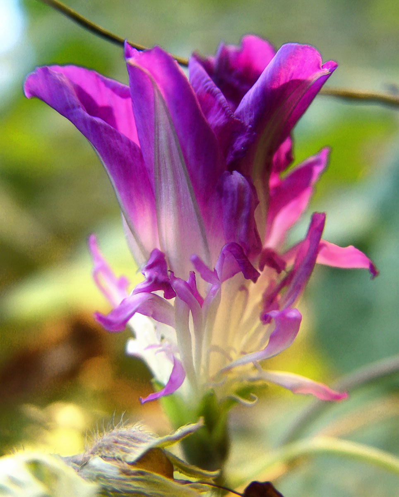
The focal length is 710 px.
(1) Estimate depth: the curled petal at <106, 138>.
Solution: around 9.2cm
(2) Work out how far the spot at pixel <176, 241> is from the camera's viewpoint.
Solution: around 9.6cm
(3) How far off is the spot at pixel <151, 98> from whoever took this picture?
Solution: around 8.9cm
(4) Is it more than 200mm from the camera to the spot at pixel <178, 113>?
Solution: no
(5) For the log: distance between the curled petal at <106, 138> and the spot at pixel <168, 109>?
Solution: around 0.9cm
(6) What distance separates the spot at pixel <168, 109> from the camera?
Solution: around 8.9cm
